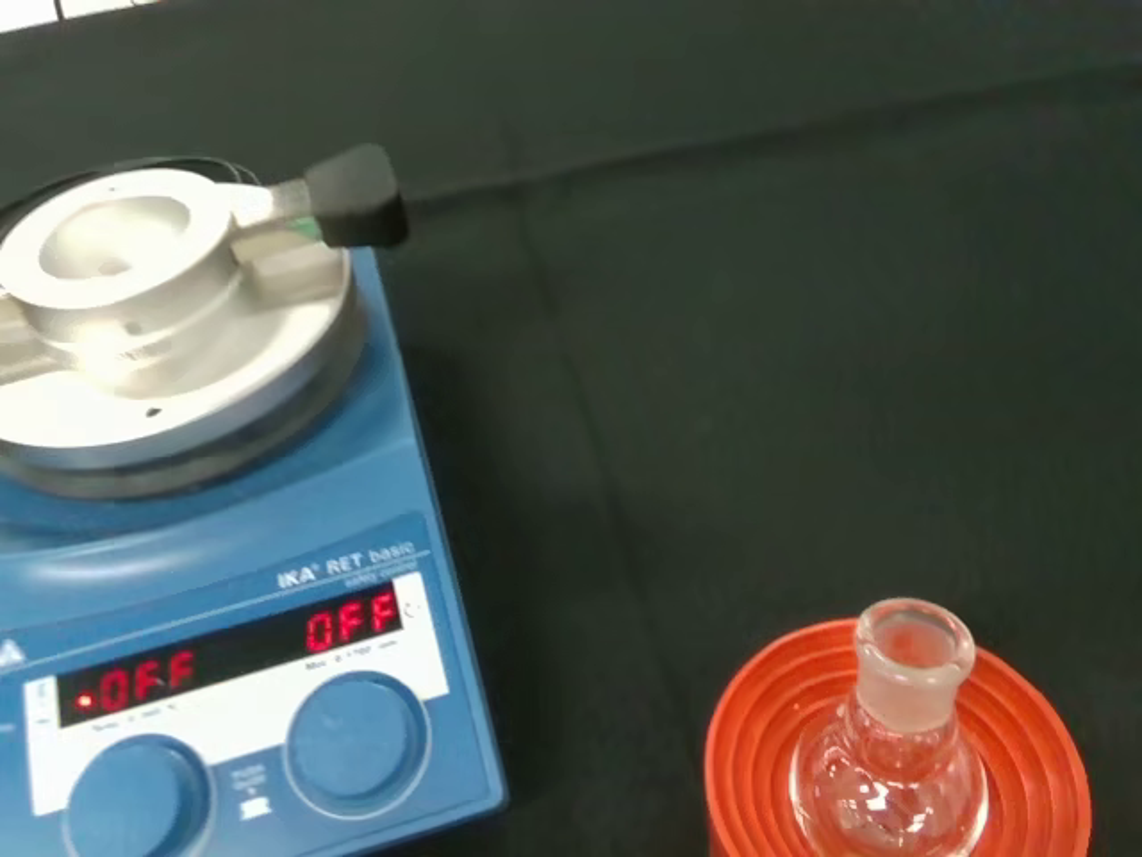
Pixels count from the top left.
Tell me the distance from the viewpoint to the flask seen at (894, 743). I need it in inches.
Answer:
10.4 inches.
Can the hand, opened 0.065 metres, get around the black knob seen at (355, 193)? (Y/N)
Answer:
Y.
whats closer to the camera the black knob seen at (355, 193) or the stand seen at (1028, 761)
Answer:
The stand.
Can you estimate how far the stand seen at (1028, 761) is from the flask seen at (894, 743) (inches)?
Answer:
1.9 inches.
